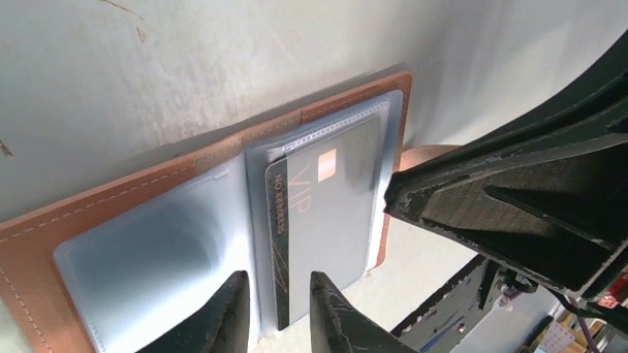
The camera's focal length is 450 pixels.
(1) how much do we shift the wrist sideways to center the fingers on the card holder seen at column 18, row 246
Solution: From here, 2.6 inches to the left.
